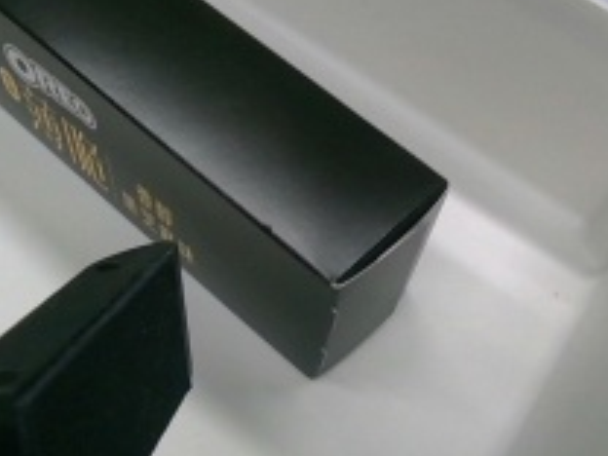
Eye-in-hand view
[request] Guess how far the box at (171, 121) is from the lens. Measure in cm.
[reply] 17.0
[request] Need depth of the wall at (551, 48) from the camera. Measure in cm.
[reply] 21.3
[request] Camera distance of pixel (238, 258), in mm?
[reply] 173
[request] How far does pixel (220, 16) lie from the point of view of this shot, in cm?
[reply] 19.5
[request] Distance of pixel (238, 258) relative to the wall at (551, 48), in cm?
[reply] 13.2
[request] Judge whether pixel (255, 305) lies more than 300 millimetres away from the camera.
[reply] no
